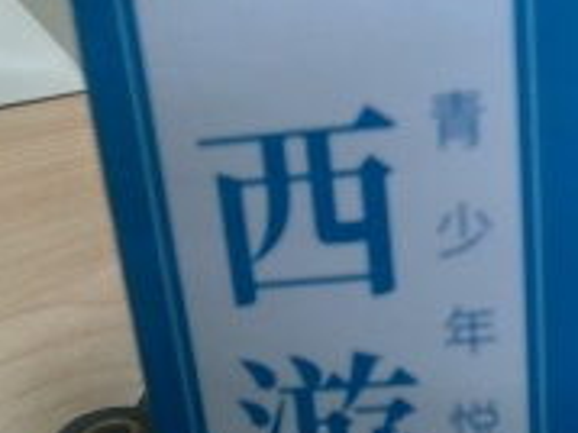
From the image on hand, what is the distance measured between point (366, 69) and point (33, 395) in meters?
0.191

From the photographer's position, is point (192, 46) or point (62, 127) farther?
point (62, 127)

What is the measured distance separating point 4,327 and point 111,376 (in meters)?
0.035

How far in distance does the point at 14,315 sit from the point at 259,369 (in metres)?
0.191

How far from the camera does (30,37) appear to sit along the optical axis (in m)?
0.314

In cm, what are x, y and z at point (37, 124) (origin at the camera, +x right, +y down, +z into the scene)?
(-9.7, -3.5, 28.3)

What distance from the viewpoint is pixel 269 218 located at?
0.049 metres

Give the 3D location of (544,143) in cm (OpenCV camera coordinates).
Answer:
(1.7, -0.5, 4.5)

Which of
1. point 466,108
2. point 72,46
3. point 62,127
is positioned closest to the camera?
point 466,108

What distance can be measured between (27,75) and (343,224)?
0.277 m

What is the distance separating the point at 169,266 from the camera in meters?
0.051

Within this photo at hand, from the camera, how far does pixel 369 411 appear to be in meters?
0.052

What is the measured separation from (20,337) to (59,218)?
0.053m

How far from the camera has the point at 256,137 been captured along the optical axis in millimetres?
48

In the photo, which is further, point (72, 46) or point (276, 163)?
point (72, 46)

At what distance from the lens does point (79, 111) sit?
11.77 inches

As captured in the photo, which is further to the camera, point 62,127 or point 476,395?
point 62,127

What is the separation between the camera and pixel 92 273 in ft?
0.810

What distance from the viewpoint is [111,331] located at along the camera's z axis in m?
0.234

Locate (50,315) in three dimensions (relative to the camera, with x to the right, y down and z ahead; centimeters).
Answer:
(-7.6, 3.2, 22.8)

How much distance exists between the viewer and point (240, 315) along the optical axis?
5.1 centimetres

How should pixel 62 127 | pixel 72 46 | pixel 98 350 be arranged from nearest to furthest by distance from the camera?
pixel 98 350 < pixel 62 127 < pixel 72 46
